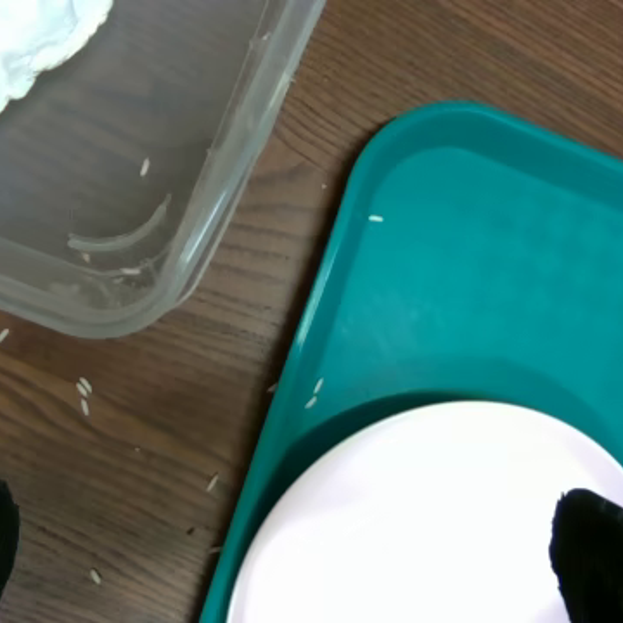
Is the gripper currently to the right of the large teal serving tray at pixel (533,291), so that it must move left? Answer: nope
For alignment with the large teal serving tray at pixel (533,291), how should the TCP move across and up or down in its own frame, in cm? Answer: 10.9 cm to the right, then 2.8 cm down
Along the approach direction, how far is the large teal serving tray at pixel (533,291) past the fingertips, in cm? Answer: 15.6 cm
